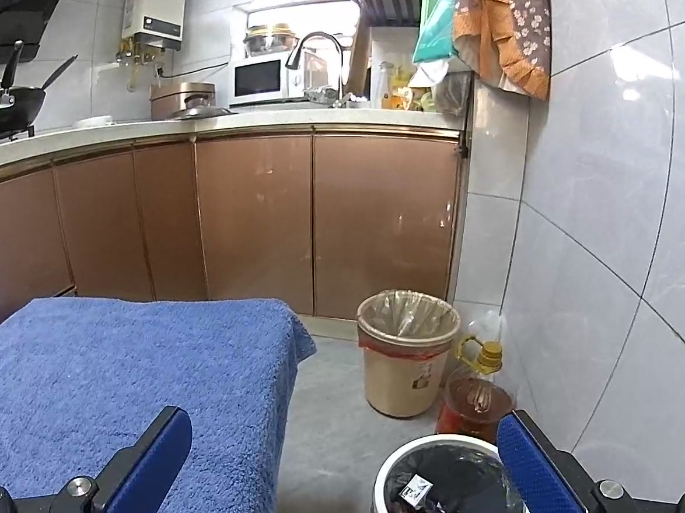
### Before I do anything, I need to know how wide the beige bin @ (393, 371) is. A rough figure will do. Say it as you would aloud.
nine inches

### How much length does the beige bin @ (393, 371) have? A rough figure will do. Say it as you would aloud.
fourteen inches

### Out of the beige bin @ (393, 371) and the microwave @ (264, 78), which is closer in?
the beige bin

